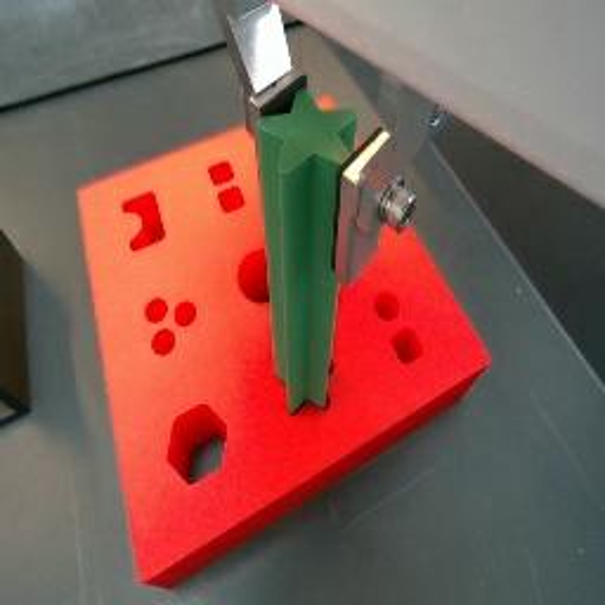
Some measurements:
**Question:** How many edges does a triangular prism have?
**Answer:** Nine edges

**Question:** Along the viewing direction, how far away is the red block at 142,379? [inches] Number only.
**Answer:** 8.9

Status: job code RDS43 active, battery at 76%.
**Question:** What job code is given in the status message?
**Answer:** The job code is RDS43.

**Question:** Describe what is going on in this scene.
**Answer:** A metal gripper is holding a long green piece with a star-shaped cross-section upright at a hole in a red block. The block has several other holes of different shapes, and it sits on a grey surface.

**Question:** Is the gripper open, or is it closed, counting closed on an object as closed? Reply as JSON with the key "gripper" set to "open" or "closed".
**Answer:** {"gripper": "closed"}

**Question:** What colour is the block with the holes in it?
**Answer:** Red

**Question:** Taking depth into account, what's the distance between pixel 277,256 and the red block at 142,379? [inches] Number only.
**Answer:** 4.8

